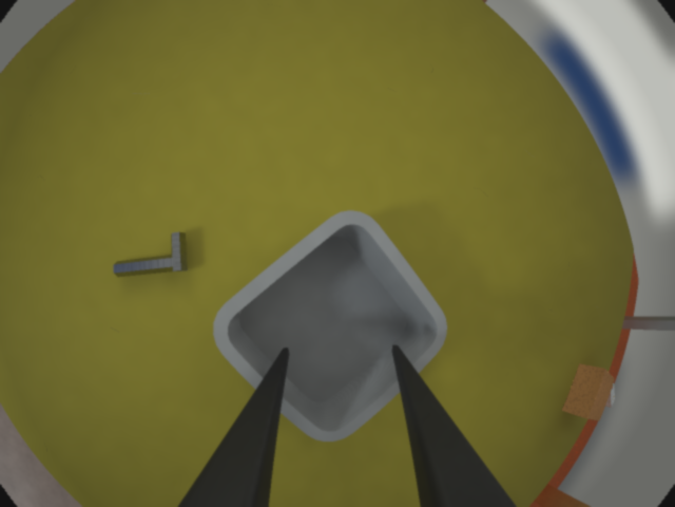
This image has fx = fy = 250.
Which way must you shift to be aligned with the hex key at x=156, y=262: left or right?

left

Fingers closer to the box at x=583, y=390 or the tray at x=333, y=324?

the tray

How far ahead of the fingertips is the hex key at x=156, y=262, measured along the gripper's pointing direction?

about 0.9 in

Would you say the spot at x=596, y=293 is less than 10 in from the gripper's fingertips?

no

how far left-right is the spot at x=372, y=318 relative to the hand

right 0.8 in

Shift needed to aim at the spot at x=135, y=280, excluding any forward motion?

left 5.0 in, up 0.9 in

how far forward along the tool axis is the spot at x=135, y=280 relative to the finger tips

about 0.8 in

